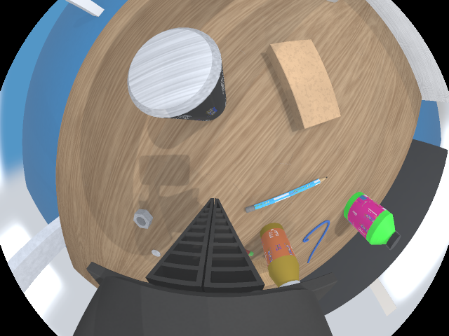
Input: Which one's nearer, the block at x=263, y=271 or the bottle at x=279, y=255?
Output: bottle
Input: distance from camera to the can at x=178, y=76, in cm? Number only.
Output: 5.6
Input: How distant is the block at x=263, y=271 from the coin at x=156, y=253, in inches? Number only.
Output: 9.2
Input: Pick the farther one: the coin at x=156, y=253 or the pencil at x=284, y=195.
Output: coin
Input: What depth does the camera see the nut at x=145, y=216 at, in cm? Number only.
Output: 22.5
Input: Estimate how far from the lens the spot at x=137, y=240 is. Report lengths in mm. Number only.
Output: 265
